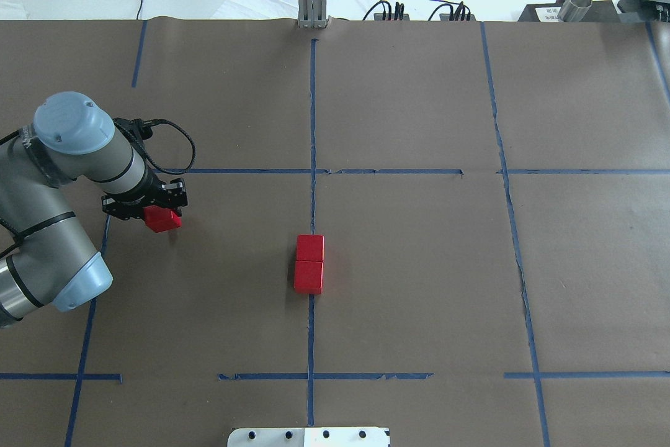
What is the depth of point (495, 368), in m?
0.764
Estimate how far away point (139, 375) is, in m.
0.754
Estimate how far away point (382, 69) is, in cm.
99.0
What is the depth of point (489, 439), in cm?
72.3
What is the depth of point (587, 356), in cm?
77.2
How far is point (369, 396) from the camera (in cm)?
74.6
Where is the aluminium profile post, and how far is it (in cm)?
(312, 13), 99.2 cm
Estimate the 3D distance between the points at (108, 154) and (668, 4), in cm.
146.0
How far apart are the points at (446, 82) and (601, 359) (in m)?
0.635
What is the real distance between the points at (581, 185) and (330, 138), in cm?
52.6
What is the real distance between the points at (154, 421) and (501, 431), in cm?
58.4
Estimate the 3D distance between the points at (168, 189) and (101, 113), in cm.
21.1
